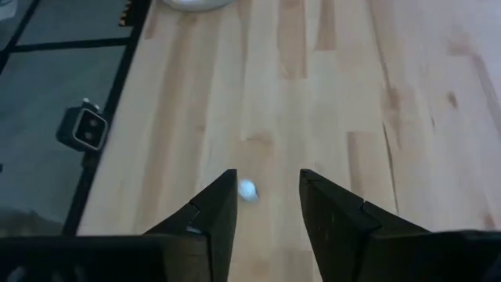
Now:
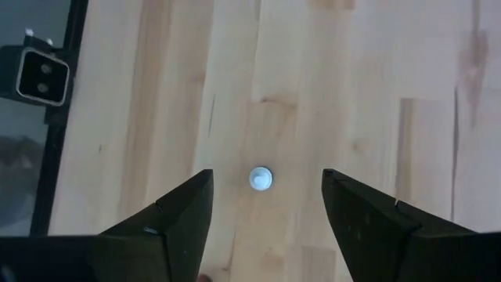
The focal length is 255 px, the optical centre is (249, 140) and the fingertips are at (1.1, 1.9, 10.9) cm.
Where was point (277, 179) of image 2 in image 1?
[261, 196]
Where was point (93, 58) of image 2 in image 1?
[124, 117]
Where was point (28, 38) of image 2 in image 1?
[85, 103]
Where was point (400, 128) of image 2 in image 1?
[349, 152]
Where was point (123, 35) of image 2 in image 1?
[147, 101]
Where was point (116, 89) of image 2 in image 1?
[138, 138]
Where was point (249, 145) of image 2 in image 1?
[239, 171]
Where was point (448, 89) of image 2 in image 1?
[378, 124]
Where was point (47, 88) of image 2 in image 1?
[91, 136]
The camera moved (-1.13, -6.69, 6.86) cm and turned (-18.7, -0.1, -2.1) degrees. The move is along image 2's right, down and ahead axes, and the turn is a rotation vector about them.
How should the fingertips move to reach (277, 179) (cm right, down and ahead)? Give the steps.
Match in image 1: (261, 196)
Lens distortion: small
With the camera's turn undone = (261, 196) rotated by (18.7, 0.1, 2.1) degrees = (261, 112)
Parallax in y = 112 - 179 = -67 px
Pixels from centre = 112 - 140 = -28 px
Depth = (focal length · move down - pixels from centre · move ahead) / parallax = (255 · (-6.69) - (-28) · 6.86) / (-67) = (-1705.95 - (-192.08)) / (-67) = -1513.87 / (-67) = 22.6 cm
Right of the camera = (x - centre x) · depth / focal length = (277 - 249) · 22.6 / 255 = 2.5 cm
Down from the camera = (y - centre y) · depth / focal length = (179 - 140) · 22.6 / 255 = 3.5 cm
From the fingertips = (right, down, depth) - fingertips = (2.5, 3.5, 22.6) - (1.1, 1.9, 10.9) = (1.4, 1.6, 11.7) cm
Would the fingertips close on that exact spot? no
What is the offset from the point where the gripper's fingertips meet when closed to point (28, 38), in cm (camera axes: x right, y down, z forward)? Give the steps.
Match in image 1: (85, 103)
Lens distortion: small
With the camera's turn undone = (85, 103) rotated by (18.7, 0.1, 2.1) degrees = (70, 3)
Parallax in x = 70 - 28 = 42 px
Pixels from centre = 70 - 249 = -179 px
Depth = (focal length · move right - pixels from centre · move ahead) / parallax = (255 · (-1.13) - (-179) · 6.86) / 42 = (-288.15 - (-1227.94)) / 42 = 939.79 / 42 = 22.4 cm
Right of the camera ≈ -19.6 cm
Down from the camera ≈ -9.1 cm
From the fingertips = (right, down, depth) - fingertips = (-19.6, -9.1, 22.4) - (1.1, 1.9, 10.9) = (-20.7, -11.0, 11.5) cm
Would the fingertips close on that exact spot? no
